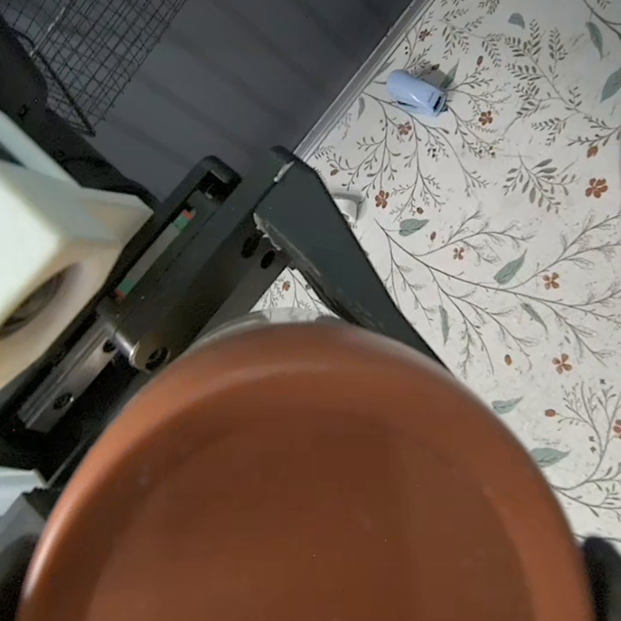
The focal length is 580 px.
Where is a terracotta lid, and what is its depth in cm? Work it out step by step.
Location: (305, 584)
Endpoints: (38, 546), (576, 546)
Size in pixels = 576 − 38 = 538 px
Physical size ≈ 6.9 cm
Distance = focal length × physical size / size in pixels = 580 × 6.9 / 538 = 7.4 cm
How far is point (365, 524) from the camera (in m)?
0.075
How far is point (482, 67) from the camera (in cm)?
57.9
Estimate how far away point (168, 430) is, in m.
0.073
